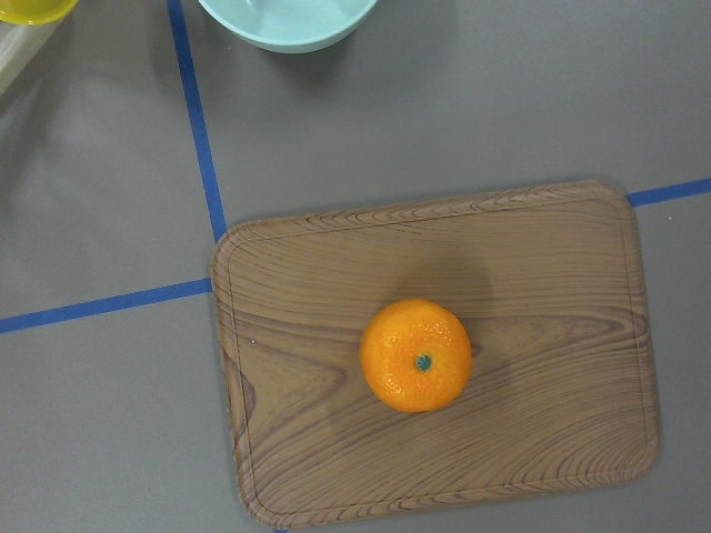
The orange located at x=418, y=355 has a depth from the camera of 30.6 centimetres.
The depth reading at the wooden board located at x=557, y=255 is 36.1 centimetres.
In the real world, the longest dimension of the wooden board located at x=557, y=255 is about 29.7 centimetres.
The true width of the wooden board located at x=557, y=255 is 21.2 centimetres.
